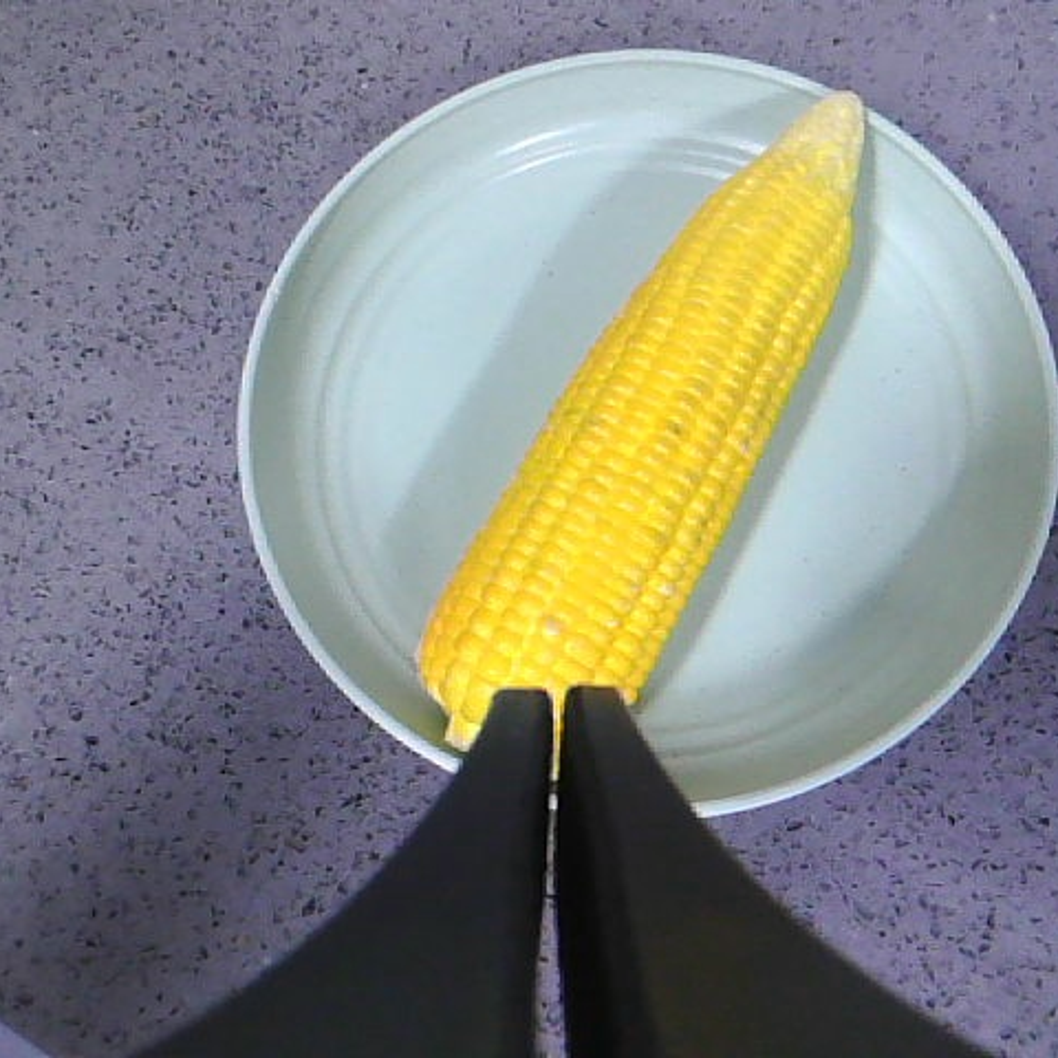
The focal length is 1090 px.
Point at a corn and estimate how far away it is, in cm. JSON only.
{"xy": [571, 585], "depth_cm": 22.2}
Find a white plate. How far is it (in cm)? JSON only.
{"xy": [435, 307], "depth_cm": 28.9}
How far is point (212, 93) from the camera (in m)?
0.320
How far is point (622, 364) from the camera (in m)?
0.239
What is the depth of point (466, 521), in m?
0.273
